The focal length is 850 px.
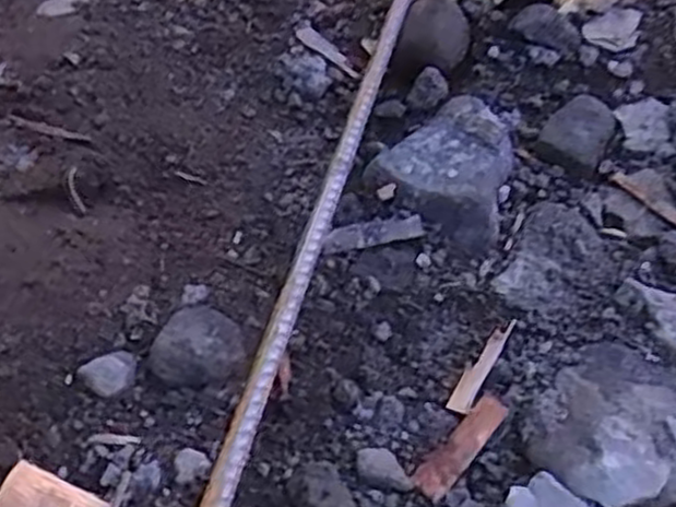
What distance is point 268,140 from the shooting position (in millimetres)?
501

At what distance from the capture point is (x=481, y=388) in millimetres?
409

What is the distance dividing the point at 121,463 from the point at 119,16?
0.328 metres

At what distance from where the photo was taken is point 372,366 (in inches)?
16.73

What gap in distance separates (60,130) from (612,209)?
0.321m

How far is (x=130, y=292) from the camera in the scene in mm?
442

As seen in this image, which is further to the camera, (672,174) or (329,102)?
(329,102)

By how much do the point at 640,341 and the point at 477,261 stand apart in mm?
89

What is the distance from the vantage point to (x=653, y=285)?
427mm

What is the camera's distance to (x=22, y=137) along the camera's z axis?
51.7 cm

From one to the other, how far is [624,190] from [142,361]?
0.267 meters

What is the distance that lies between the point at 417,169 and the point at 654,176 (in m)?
0.128

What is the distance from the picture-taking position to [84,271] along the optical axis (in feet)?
1.484

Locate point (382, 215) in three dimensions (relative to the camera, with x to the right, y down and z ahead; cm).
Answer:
(2.4, -2.0, 45.9)

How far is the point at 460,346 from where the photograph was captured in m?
0.422

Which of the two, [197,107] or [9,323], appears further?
[197,107]

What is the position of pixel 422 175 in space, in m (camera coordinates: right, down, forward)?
(0.046, -0.042, 0.463)

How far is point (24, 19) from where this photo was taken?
603mm

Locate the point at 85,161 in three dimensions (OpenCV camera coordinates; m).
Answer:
(-0.145, -0.053, 0.495)

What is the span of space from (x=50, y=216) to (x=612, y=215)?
0.305 meters

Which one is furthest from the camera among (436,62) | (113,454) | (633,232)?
(436,62)

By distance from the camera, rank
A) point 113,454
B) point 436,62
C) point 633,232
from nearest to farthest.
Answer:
1. point 113,454
2. point 633,232
3. point 436,62

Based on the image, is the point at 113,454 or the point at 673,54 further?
the point at 673,54
